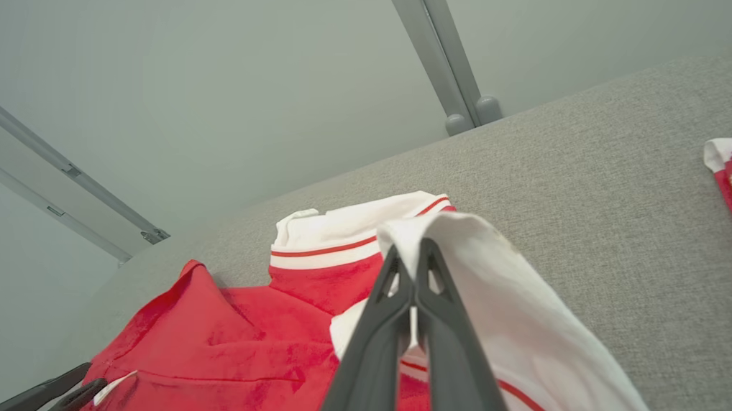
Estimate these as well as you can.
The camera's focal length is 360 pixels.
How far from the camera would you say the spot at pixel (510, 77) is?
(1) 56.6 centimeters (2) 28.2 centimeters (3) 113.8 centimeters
(1) 56.6 centimeters
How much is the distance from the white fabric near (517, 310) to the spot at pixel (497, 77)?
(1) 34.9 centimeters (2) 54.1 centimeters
(2) 54.1 centimeters
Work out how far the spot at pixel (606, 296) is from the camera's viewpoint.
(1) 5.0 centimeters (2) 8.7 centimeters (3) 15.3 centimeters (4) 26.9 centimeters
(3) 15.3 centimeters
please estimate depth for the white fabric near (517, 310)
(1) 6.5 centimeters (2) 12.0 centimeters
(2) 12.0 centimeters
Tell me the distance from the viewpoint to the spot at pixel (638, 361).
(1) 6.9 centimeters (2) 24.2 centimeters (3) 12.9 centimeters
(3) 12.9 centimeters
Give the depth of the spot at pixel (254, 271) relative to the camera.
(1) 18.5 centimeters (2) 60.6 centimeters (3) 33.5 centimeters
(3) 33.5 centimeters
